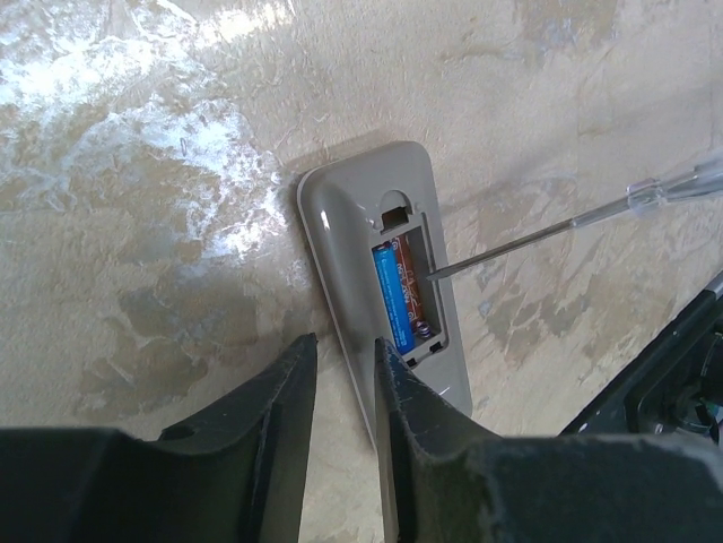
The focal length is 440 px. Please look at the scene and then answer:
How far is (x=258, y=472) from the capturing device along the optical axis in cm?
6.9

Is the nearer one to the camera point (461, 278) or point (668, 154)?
point (461, 278)

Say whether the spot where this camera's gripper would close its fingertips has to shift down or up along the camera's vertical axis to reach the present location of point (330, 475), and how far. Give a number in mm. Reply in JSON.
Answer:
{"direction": "down", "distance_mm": 61}

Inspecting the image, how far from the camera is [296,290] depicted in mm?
157

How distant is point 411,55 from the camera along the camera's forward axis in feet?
0.521

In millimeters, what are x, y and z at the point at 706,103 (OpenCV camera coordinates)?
(217, -110, 280)

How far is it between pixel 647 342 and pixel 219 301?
310 mm

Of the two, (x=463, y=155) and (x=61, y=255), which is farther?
(x=463, y=155)

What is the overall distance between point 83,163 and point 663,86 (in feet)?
0.952

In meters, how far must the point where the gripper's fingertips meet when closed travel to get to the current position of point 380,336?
0.015

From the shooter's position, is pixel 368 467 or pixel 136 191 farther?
pixel 368 467

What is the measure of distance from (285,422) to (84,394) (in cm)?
7.6

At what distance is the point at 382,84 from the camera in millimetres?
156

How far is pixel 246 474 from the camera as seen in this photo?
0.062 metres

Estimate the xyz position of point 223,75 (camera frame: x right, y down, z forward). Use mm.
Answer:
(-42, -58, 127)

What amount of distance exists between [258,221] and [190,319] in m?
0.038

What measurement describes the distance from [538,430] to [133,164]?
0.256m

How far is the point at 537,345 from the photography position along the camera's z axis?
0.244 m

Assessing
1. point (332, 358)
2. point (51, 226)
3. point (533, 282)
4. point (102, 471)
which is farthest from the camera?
point (533, 282)

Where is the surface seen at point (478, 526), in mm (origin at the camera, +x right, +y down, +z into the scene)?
(9, 20, 34)

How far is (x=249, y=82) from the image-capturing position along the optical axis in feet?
0.433

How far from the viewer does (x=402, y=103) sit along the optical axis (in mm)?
162

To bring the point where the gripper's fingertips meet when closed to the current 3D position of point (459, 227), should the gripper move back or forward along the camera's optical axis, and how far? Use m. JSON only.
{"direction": "forward", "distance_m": 0.043}

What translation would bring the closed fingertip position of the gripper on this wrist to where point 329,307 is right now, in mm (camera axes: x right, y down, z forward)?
(-6, -13, 14)

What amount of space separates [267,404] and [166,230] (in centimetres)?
7.0

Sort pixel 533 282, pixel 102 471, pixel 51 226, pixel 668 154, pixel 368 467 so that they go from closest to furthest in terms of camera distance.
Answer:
pixel 102 471 < pixel 51 226 < pixel 368 467 < pixel 533 282 < pixel 668 154

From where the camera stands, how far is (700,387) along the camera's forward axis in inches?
13.27
